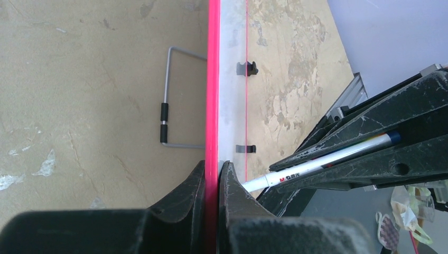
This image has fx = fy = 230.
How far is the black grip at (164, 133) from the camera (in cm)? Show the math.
Real span ≈ 2.7 cm
Opposite edges: (164, 124), (164, 142)
Span in the image = 142 − 124 = 18 px
Distance from the camera = focal length × real span ÷ span in the image = 230 × 2.7 ÷ 18 = 34.5 cm
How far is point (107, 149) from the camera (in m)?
0.296
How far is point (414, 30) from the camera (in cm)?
60.8
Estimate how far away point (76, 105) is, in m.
0.279
